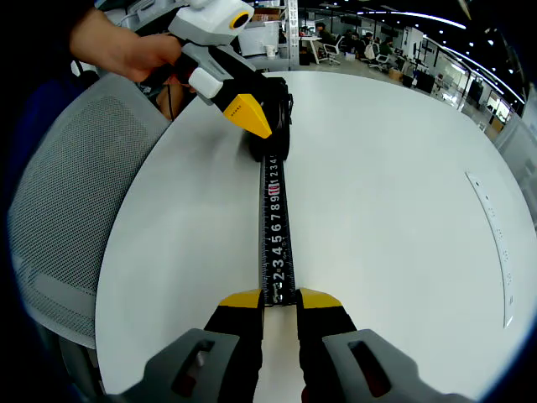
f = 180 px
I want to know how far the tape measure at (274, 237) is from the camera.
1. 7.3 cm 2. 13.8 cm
2.
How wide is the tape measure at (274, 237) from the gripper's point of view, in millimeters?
23 mm
